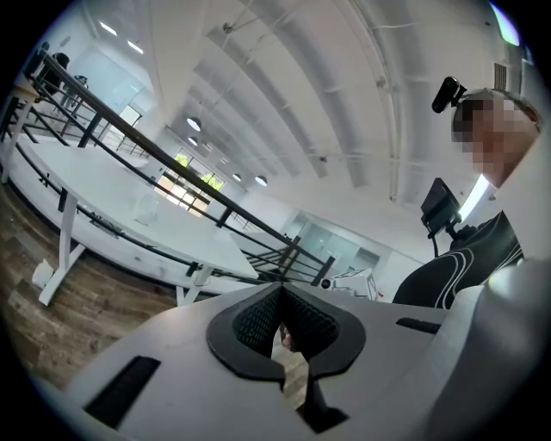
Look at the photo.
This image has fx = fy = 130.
Estimate depth: the spot at (294,189). Roughly is fine. Use a full sentence. The z-distance from the camera to the spot at (294,189) is 5769 millimetres.
Distance from the spot at (294,189) to the spot at (221,259)? Roughly is fine. Use a full sentence. The 3D distance between the spot at (221,259) and the spot at (294,189) comes to 5475 millimetres.
Depth difference? the spot at (231,247) vs. the spot at (221,259). Roughly is fine. Use a full sentence. In this image, the spot at (231,247) is behind the spot at (221,259) by roughly 286 millimetres.
For this image, determine the depth of the spot at (261,129). Roughly is fine. Use a full sentence. The spot at (261,129) is at a depth of 4352 millimetres.
Based on this photo, what's the distance between the spot at (231,247) and the spot at (206,151)? Roughly is fine. Use a full sentence. The spot at (206,151) lies at a distance from the spot at (231,247) of about 7244 millimetres.
